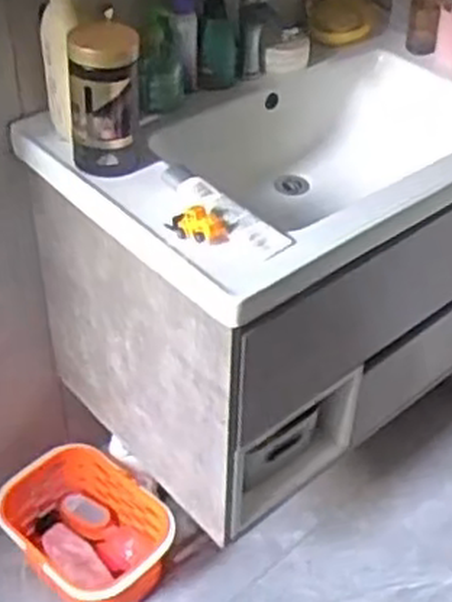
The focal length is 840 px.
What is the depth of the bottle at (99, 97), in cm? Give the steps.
Edges: (103, 18), (104, 176)
Actual size ≈ 22.0 cm
Apparent size = √((104 − 103)² + (176 − 18)²) = 158 px
Depth = focal length × actual size / apparent size = 840 × 22.0 / 158 = 117.0 cm
